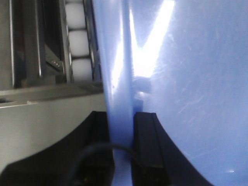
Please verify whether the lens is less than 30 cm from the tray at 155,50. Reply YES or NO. YES
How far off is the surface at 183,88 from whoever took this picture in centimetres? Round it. 16
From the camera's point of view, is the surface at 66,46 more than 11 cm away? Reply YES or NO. YES
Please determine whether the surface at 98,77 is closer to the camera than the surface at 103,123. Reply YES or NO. NO
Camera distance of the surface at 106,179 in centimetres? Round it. 7
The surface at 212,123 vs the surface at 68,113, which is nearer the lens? surface at 212,123
